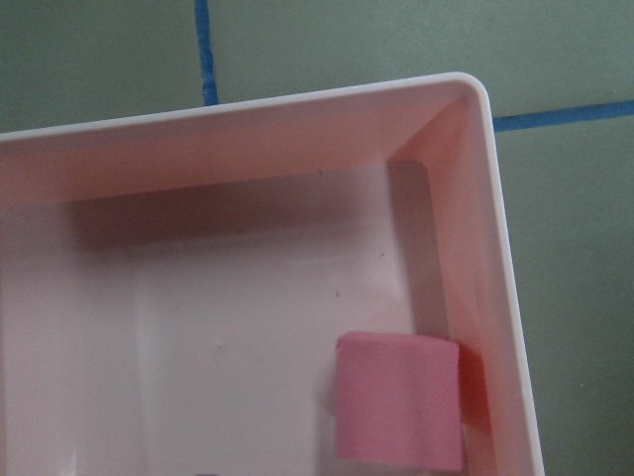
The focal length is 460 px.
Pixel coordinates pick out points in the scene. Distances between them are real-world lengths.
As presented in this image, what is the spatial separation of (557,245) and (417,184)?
100mm

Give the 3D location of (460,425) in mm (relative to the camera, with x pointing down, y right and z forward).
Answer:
(98, 73, 237)

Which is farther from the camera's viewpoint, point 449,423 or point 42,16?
point 42,16

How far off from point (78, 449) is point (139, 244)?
142 millimetres

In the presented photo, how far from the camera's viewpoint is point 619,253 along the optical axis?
30.0 cm

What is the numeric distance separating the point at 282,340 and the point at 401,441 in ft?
0.333

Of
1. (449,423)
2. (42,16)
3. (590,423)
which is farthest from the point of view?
(42,16)

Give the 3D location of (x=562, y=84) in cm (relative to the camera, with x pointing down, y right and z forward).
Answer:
(-10.4, 16.8, 31.4)

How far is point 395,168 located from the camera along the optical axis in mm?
312

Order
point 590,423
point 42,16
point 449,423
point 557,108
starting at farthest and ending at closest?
point 42,16
point 557,108
point 590,423
point 449,423

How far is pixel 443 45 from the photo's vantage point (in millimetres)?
323

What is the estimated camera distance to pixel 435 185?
0.976 ft

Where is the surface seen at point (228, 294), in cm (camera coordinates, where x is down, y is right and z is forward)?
(3.9, -6.1, 31.0)

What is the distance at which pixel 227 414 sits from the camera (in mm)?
302

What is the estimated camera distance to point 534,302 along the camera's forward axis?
0.300 metres

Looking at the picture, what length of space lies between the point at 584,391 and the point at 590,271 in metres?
0.077

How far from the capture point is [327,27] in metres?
0.330

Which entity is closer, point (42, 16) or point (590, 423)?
point (590, 423)

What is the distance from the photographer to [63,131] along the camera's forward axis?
8.78 inches

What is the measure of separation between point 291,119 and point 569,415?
0.251 meters

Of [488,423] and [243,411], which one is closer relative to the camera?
[488,423]

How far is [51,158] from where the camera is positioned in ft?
0.822

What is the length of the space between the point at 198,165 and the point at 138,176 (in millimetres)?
41
